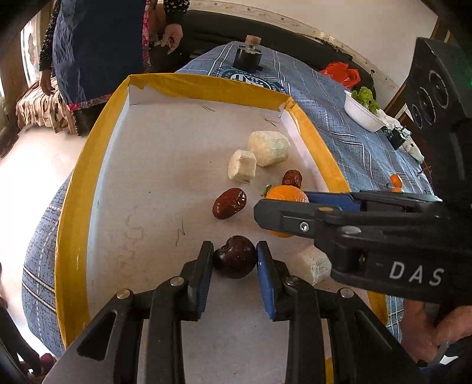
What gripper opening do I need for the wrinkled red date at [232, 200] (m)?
0.019

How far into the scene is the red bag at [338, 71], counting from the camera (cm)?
81.1

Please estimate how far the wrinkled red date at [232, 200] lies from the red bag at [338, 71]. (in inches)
49.3

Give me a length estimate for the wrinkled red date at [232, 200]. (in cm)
3.0

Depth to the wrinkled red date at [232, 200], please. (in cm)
13.9

